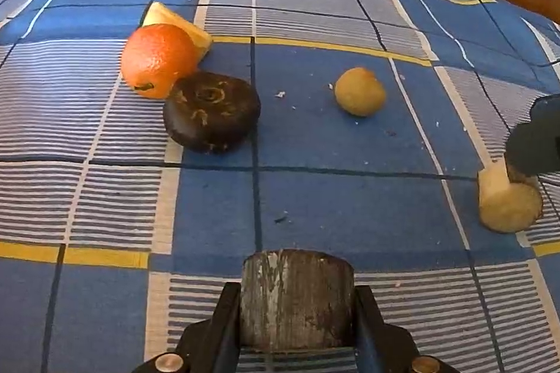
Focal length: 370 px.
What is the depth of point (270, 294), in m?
0.096
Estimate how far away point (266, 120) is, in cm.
18.0
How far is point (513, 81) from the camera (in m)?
0.262
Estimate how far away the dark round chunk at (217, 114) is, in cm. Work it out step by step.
Physical size ≈ 4.1 cm
Opposite edges: (164, 104), (257, 122)
Size in the image = √((257 - 164)² + (122 - 104)²) = 95 px
Depth = focal length · physical size / size in the image = 370 · 4.1 / 95 = 16.0 cm
